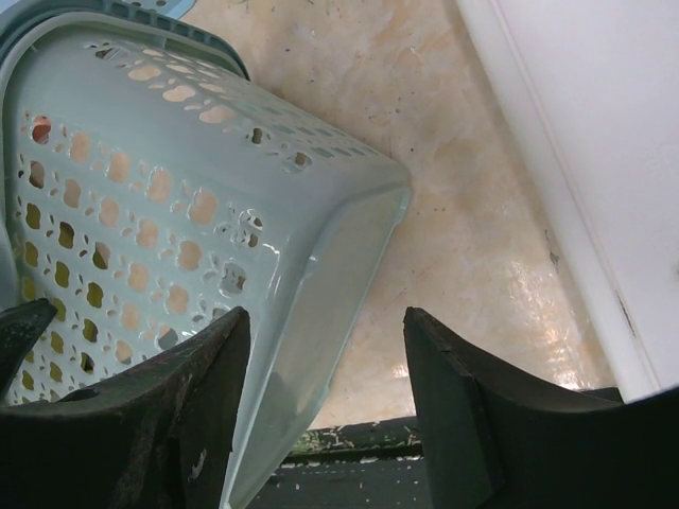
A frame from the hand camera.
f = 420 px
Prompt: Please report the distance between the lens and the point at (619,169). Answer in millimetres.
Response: around 227 mm

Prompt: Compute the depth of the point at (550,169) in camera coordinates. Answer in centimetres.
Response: around 24.4 cm

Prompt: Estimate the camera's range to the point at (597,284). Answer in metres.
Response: around 0.242 m

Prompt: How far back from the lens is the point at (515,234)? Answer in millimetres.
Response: around 262 mm

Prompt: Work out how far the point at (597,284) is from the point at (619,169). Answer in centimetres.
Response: around 6.7 cm

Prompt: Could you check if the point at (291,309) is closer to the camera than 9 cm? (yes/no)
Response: no

